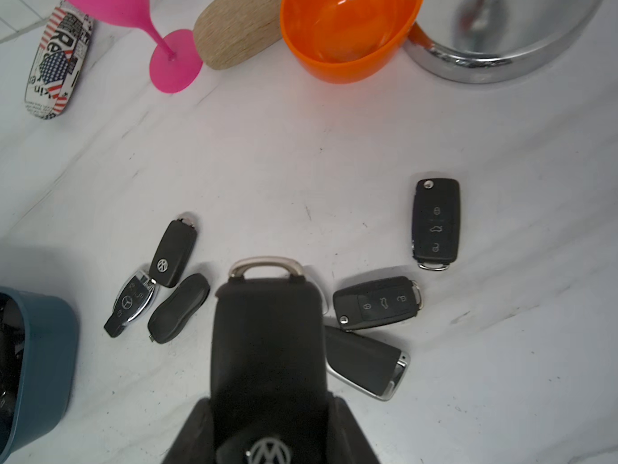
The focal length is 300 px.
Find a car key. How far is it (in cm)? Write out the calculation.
Location: (379, 302)
Edges: (335, 311), (420, 294)
Apparent span = sqrt((420 - 335)^2 + (311 - 294)^2) = 87 px
Physical span ≈ 6.9 cm
Depth = focal length * physical span / apparent span = 300 * 6.9 / 87 = 23.8 cm
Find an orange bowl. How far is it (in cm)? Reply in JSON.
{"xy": [346, 17], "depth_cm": 28.3}
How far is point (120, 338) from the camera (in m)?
0.331
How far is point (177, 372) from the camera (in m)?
0.305
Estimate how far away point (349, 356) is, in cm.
24.7
